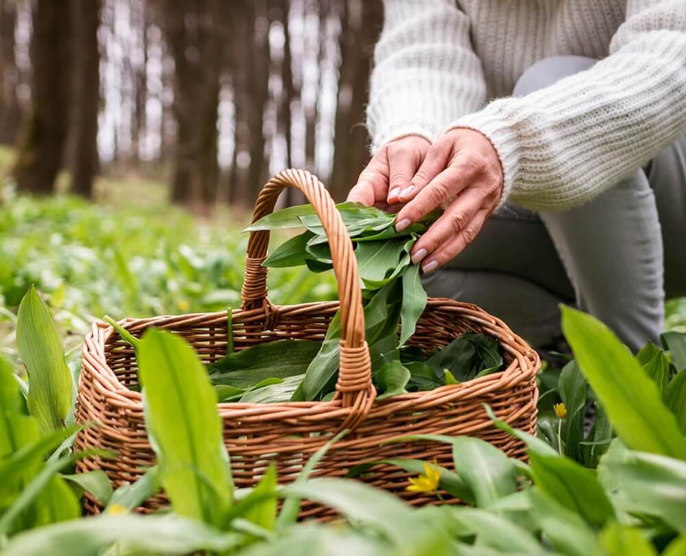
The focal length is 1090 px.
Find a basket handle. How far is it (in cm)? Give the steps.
Pixel: (346, 278)
Opposite edges: (276, 175), (366, 412)
Apparent span = √((366 - 276)² + (412 - 175)²) = 254 px
Actual span ≈ 21.2 cm
Distance from the camera = focal length × actual span / apparent span = 1090 × 21.2 / 254 = 91.0 cm
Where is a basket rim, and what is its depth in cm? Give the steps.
Pixel: (332, 407)
Opposite edges: (85, 366), (538, 366)
Apparent span = 538 - 85 = 453 px
Actual span ≈ 39.5 cm
Distance from the camera = focal length × actual span / apparent span = 1090 × 39.5 / 453 = 95.0 cm
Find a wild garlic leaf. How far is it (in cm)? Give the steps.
Pixel: (44, 364)
Opposite edges: (31, 285), (56, 428)
Apparent span = √((56 - 31)² + (428 - 285)²) = 145 px
Actual span ≈ 14.2 cm
Distance from the camera = focal length × actual span / apparent span = 1090 × 14.2 / 145 = 106.7 cm
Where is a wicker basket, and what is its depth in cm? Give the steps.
Pixel: (309, 420)
Opposite edges: (79, 382), (536, 372)
Apparent span = √((536 - 79)² + (382 - 372)²) = 457 px
Actual span ≈ 38.8 cm
Distance from the camera = focal length × actual span / apparent span = 1090 × 38.8 / 457 = 92.5 cm
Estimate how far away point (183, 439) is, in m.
0.824
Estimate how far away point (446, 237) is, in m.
1.058
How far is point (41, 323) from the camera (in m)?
1.074
